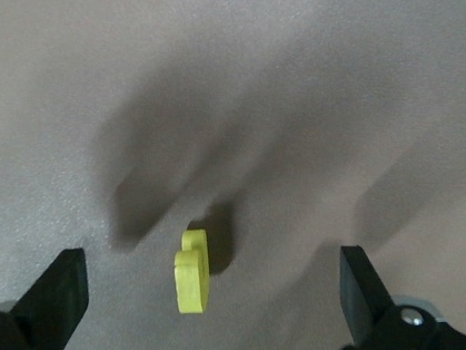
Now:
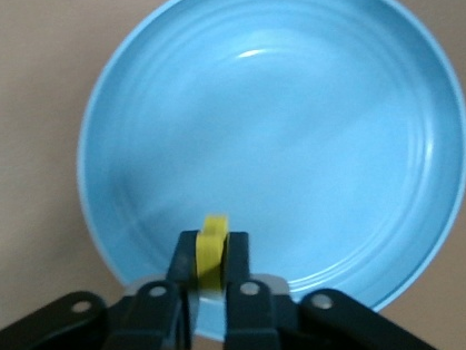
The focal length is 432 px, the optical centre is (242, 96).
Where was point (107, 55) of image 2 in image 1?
out of view
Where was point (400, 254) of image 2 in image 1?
out of view
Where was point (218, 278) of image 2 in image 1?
on the gripper
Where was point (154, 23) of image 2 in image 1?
out of view
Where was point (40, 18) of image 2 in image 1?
out of view
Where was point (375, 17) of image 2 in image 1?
out of view
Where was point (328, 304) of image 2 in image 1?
on the gripper
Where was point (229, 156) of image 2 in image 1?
out of view
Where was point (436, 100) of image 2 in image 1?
out of view
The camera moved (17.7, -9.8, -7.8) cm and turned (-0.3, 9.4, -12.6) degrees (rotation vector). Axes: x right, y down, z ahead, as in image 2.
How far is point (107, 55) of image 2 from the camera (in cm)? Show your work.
Match in image 1: out of view, so can't triangulate
Depth by eye ≈ 22.2 cm
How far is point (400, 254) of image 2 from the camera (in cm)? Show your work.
Match in image 1: out of view, so can't triangulate
Depth by eye ≈ 24.1 cm
